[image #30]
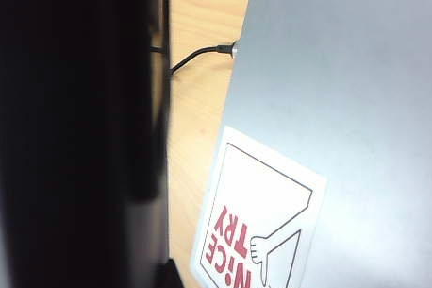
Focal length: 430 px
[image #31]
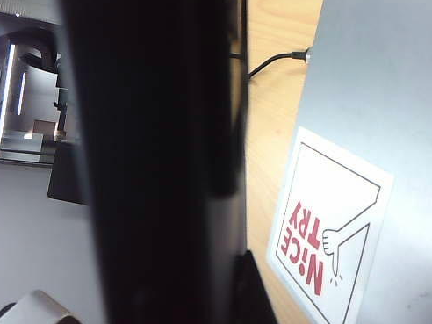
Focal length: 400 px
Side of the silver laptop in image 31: right.
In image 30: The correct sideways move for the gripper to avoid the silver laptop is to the left.
